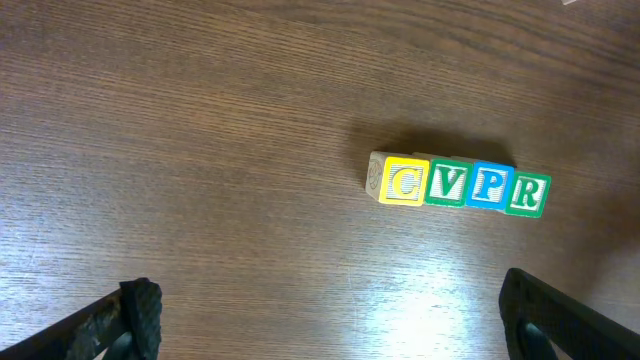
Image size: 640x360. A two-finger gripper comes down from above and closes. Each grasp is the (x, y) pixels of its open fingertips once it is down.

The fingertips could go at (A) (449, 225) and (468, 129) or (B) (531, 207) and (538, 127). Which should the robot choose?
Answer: A

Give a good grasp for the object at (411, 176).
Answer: [[443, 213], [458, 141]]

